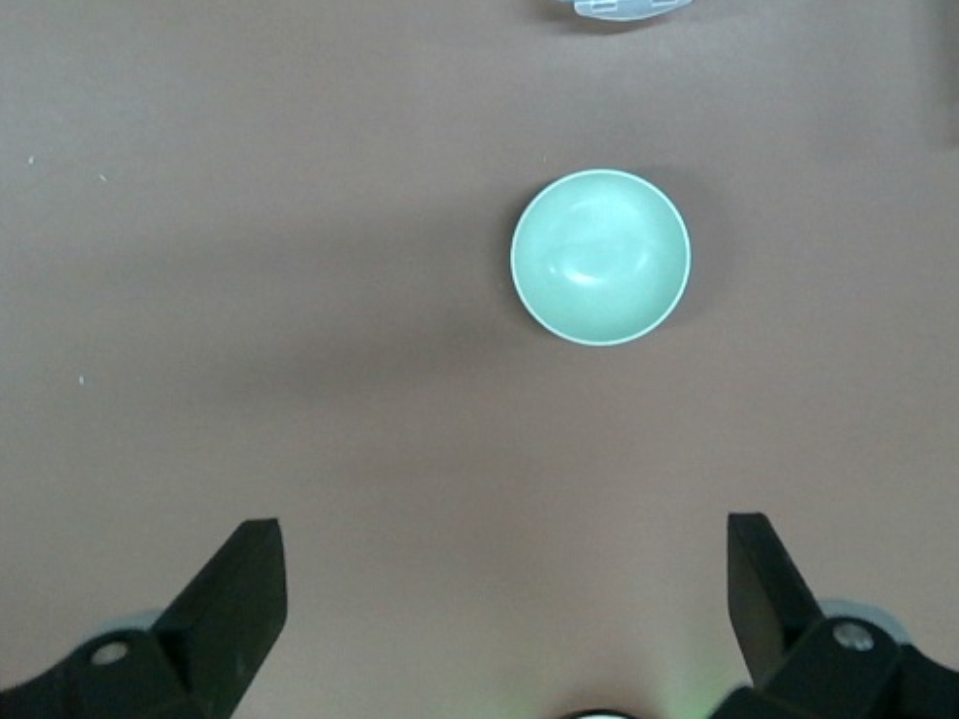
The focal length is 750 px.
For the green bowl at (600, 241), the width is 13.9cm.
